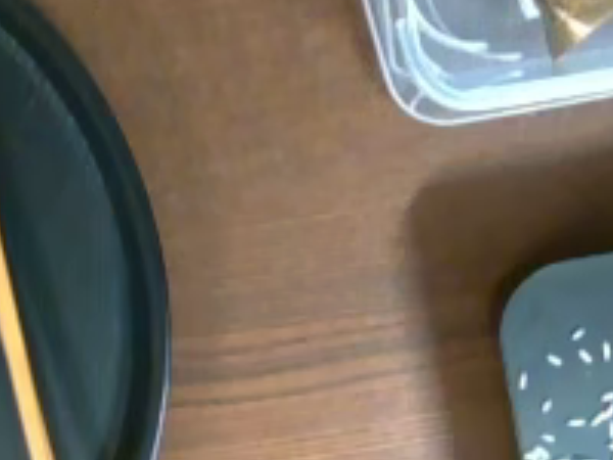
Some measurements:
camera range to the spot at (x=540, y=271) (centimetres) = 40
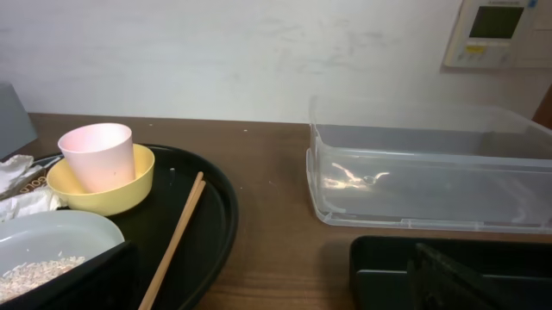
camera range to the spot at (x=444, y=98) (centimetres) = 59
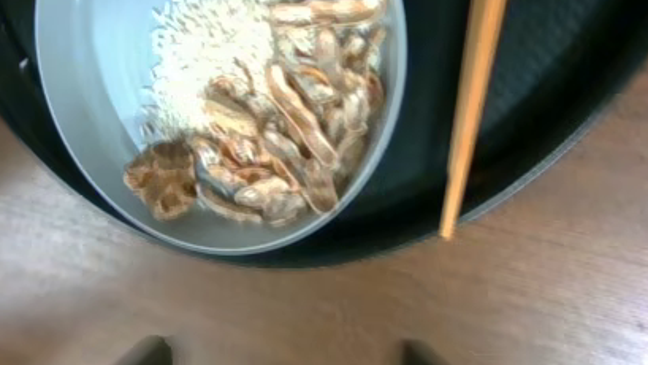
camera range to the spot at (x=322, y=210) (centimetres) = 23
